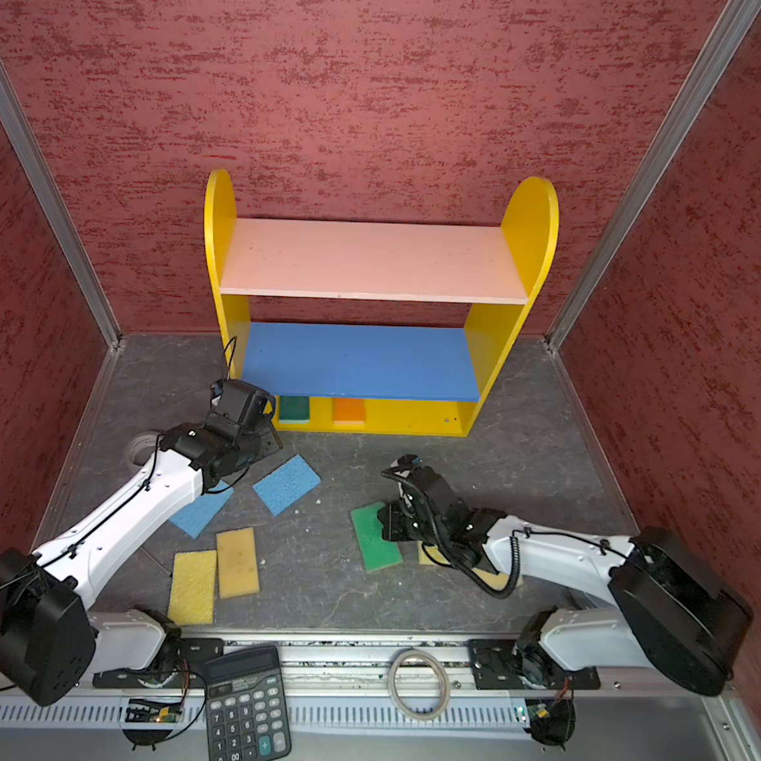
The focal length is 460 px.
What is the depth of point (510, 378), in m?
1.160
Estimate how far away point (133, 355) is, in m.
1.200
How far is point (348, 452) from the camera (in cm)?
101.7
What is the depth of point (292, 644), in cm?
78.4
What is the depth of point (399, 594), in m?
0.826
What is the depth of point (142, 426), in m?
1.054
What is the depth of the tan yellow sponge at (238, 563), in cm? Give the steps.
Opposite edges: (235, 530), (240, 596)
Real size ≈ 11.6 cm
Size in the image = √((240 - 235)² + (596 - 530)²) = 66 px
Distance from the camera = focal length · real size / size in the image = 460 · 11.6 / 66 = 80.8 cm
